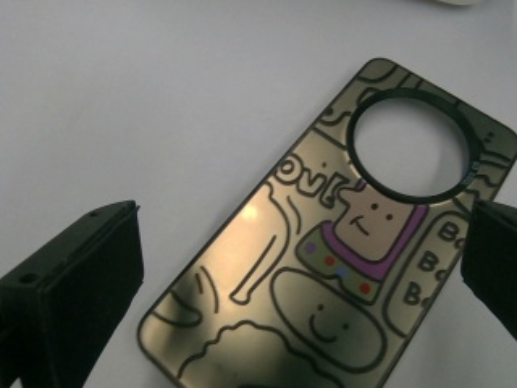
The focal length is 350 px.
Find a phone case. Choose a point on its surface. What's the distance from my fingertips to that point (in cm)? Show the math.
Where the fingertips would meet: pixel (297, 214), depth: about 11.2 cm
Phone case: pixel (291, 309), depth: about 12.5 cm
Forward = object depth - fingertip depth = 12.5 - 11.2 = 1.3 cm
Right of the fingertips: about -0.1 cm
Down from the fingertips: about 3.5 cm
Distance = sqrt(forward^2 + right^2 + down^2) = sqrt(1.3^2 + (-0.1)^2 + 3.5^2) = 3.7 cm
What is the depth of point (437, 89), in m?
0.160
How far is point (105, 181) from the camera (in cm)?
15.1
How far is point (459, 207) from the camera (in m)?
0.140
